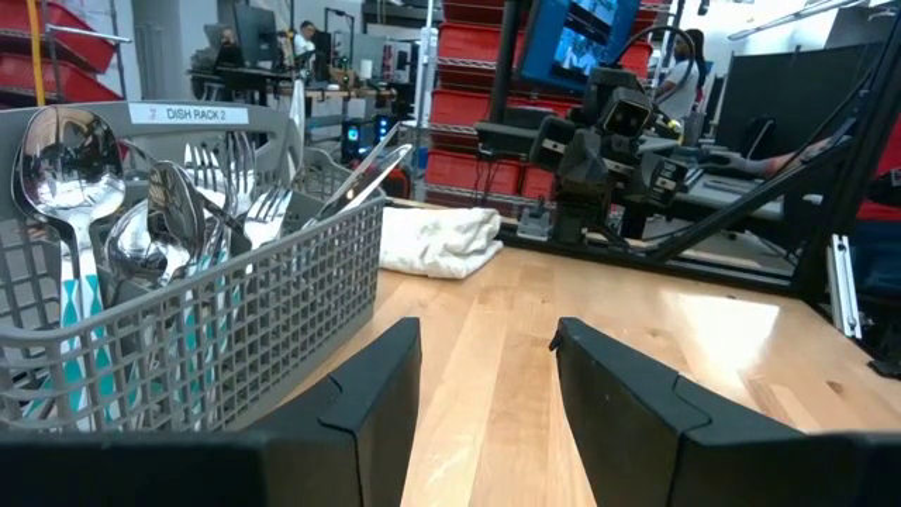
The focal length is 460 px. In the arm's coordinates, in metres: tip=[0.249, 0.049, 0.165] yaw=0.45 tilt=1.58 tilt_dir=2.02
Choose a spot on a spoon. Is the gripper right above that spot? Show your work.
Spoon: at (71, 182)
Where the gripper would land: below the image
Offset right in the image ≈ -0.211 m
Offset up in the image ≈ 0.138 m
Image right, in the arm's axes = (cos(yaw), sin(yaw)) = (cos(0.45), sin(0.45)) = (0.900, 0.435)
Image up, in the arm's axes = (-sin(yaw), cos(yaw)) = (-0.435, 0.900)
Move = offset right * image right + offset up * image up = -0.211 * (0.900, 0.435) + 0.138 * (-0.435, 0.900) = (-0.250, 0.032) m
Target = tip + move = (0.249, 0.049) + (-0.250, 0.032) = (-0.001, 0.081) m
Length of the move = sqrt((-0.250)^2 + 0.032^2) = 0.252 m
Lined up (within 0.02 m)? 0.252 >= 0.02, so no
